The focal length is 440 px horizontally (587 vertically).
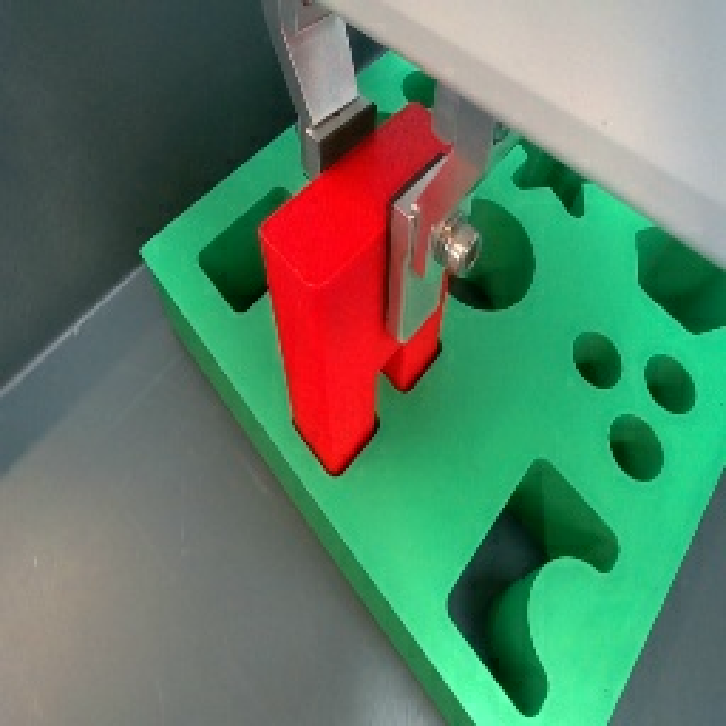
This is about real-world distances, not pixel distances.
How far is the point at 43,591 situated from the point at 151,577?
0.151 ft

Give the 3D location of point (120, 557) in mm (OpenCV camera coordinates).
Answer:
(-107, 67, 200)

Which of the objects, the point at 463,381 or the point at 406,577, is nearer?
the point at 406,577

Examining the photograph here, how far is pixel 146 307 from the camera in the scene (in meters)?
0.250

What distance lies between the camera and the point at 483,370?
18.7cm

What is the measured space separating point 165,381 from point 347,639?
0.441 feet

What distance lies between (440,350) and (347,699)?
0.117 m

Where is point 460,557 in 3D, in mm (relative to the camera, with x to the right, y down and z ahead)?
(38, 53, 160)

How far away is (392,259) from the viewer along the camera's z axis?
12.4 centimetres

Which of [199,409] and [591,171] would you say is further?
[199,409]

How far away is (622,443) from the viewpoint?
19.7 cm

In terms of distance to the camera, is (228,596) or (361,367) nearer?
(361,367)

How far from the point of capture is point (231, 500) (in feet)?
0.698

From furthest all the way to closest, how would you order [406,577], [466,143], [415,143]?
[406,577] → [415,143] → [466,143]

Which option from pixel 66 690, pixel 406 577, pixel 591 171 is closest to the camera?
pixel 591 171

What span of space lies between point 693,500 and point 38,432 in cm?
29.5

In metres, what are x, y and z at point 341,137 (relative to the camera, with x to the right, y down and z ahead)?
(-0.004, -0.049, 0.129)

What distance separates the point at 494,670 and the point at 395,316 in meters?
0.126

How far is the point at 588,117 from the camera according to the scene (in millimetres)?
65

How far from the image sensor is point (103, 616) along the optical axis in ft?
0.626

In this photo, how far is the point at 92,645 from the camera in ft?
0.613

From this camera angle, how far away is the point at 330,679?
0.187m

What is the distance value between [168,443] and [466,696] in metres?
0.160
